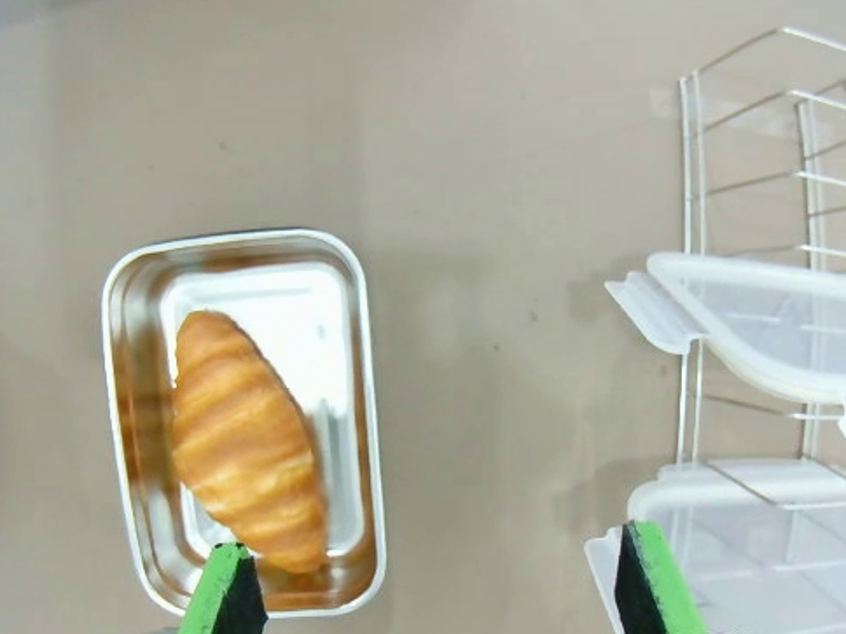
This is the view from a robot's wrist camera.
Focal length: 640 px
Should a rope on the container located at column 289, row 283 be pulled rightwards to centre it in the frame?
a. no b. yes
b
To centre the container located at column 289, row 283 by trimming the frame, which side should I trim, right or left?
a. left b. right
b
